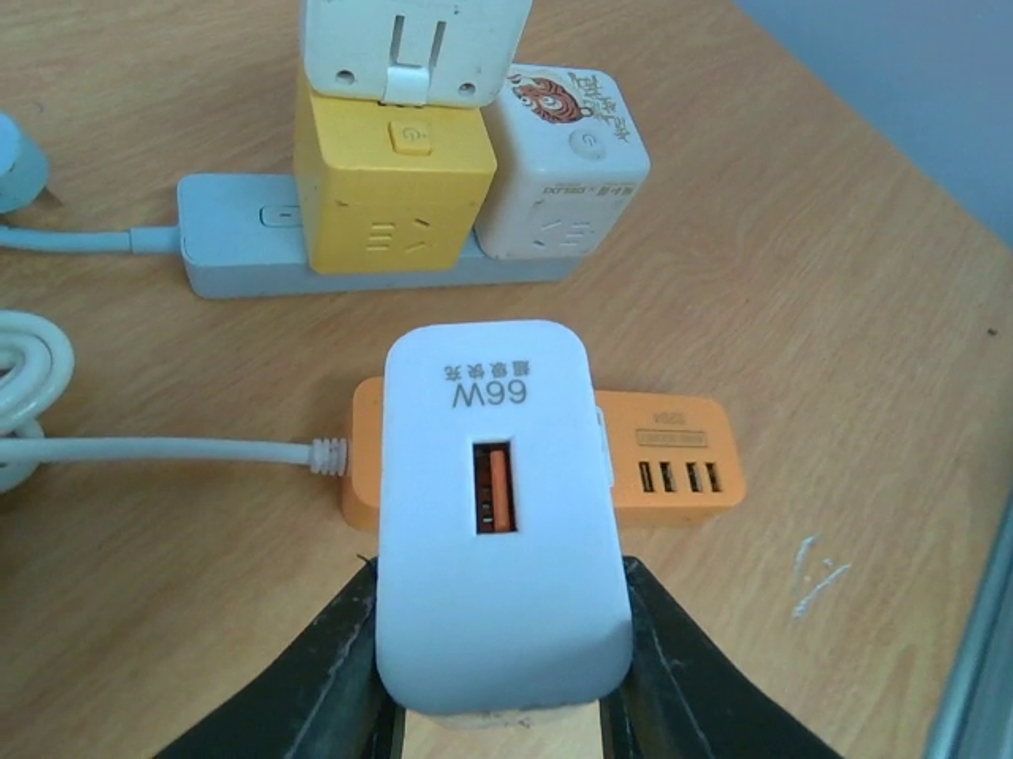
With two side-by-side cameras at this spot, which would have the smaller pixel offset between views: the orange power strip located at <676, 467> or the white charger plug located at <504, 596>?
The orange power strip.

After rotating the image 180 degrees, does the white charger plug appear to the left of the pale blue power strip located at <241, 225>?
Yes.

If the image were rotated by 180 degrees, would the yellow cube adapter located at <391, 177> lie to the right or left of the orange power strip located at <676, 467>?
Right.

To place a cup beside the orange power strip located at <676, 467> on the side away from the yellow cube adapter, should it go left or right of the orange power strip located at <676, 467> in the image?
Right.

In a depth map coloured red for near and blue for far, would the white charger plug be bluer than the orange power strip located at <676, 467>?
No.

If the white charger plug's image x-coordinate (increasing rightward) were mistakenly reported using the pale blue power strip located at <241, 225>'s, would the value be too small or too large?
Too small.

